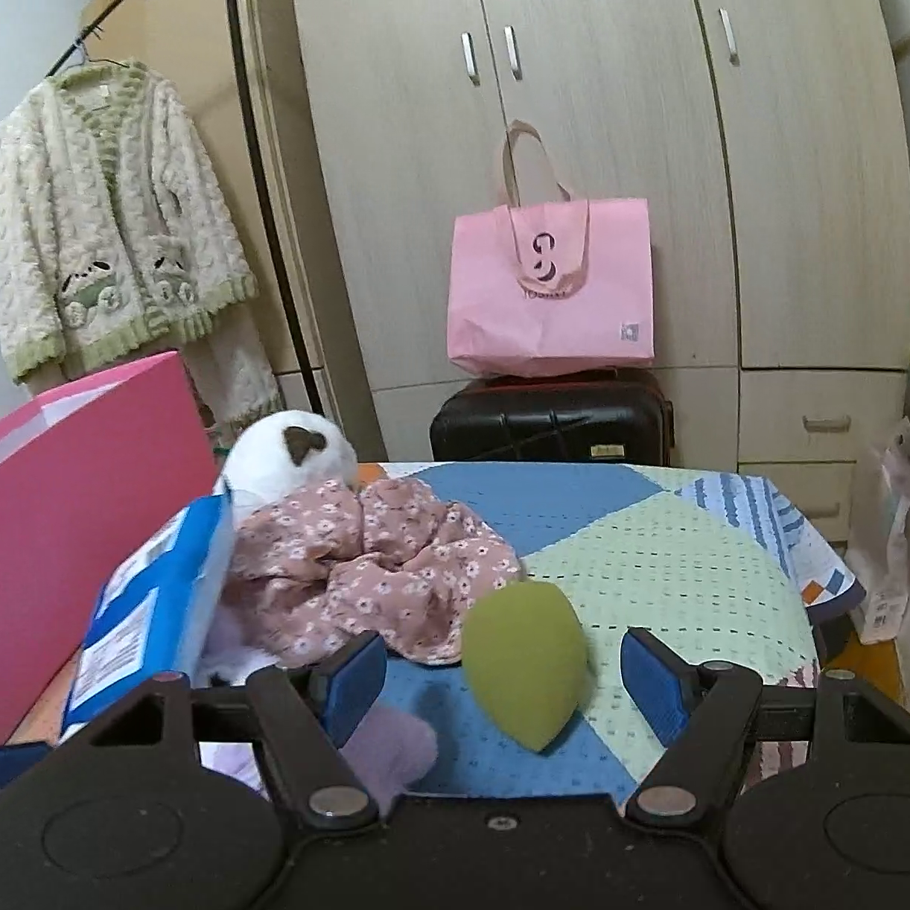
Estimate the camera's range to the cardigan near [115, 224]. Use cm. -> 75.3cm
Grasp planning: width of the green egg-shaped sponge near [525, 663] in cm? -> 3.9cm
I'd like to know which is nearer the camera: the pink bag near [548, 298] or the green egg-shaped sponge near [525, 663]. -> the green egg-shaped sponge
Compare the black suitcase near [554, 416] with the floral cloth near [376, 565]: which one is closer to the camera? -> the floral cloth
